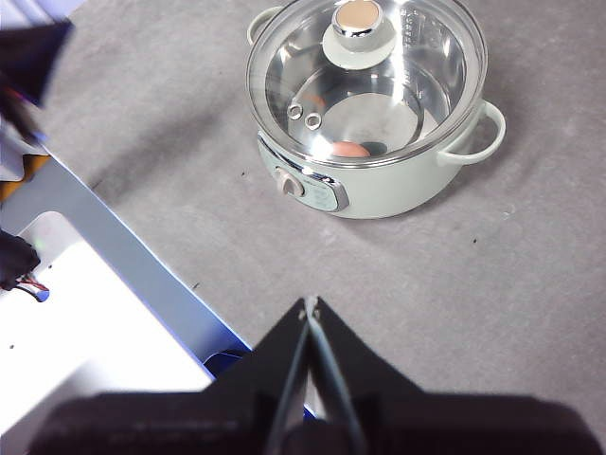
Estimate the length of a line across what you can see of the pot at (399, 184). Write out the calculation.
Actual size ≈ 23.9 cm
Opposite edges: (253, 109), (498, 109)
Apparent size = 498 - 253 = 245 px
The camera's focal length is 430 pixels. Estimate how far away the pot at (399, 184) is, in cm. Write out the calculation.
Depth = focal length * actual size / apparent size = 430 * 23.9 / 245 = 41.9 cm
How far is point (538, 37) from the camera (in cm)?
57.0
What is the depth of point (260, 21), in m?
0.517
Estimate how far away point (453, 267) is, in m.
0.473
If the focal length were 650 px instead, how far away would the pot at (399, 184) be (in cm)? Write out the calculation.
Depth = focal length * actual size / apparent size = 650 * 23.9 / 245 = 63.4 cm
